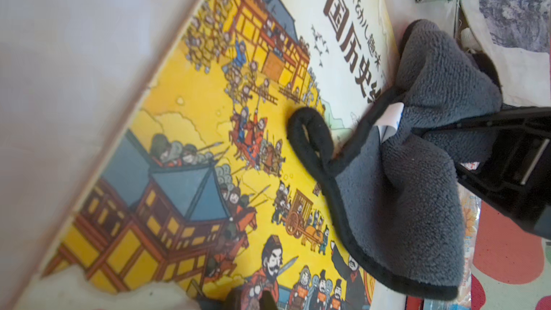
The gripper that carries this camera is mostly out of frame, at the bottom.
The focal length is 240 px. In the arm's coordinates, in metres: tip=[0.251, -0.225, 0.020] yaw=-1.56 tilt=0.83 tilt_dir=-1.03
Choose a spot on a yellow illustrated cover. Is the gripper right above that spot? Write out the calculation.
Yellow illustrated cover: at (202, 216)
Where the gripper would land: (238, 291)
Error right in the image ≈ -0.016 m
Error up in the image ≈ 0.033 m
Image right, in the arm's axes = (cos(yaw), sin(yaw)) = (cos(-1.56), sin(-1.56)) = (0.011, -1.000)
Image up, in the arm's axes = (-sin(yaw), cos(yaw)) = (1.000, 0.011)
Move = error right * image right + error up * image up = -0.016 * (0.011, -1.000) + 0.033 * (1.000, 0.011) = (0.033, 0.016) m
Goal = tip + move = (0.251, -0.225) + (0.033, 0.016) = (0.284, -0.209) m
Distance to move = sqrt(0.033^2 + 0.016^2) = 0.037 m
Lined up (within 0.02 m)? 0.037 >= 0.02, so no
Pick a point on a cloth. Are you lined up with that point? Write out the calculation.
Cloth: at (389, 186)
Where the gripper would land: (238, 291)
Error right in the image ≈ 0.113 m
Error up in the image ≈ 0.031 m
Image right, in the arm's axes = (cos(yaw), sin(yaw)) = (cos(-1.56), sin(-1.56)) = (0.011, -1.000)
Image up, in the arm's axes = (-sin(yaw), cos(yaw)) = (1.000, 0.011)
Move = error right * image right + error up * image up = 0.113 * (0.011, -1.000) + 0.031 * (1.000, 0.011) = (0.032, -0.113) m
Goal = tip + move = (0.251, -0.225) + (0.032, -0.113) = (0.283, -0.338) m
Distance to move = sqrt(0.032^2 + (-0.113)^2) = 0.117 m
Lined up (within 0.02 m)? 0.117 >= 0.02, so no
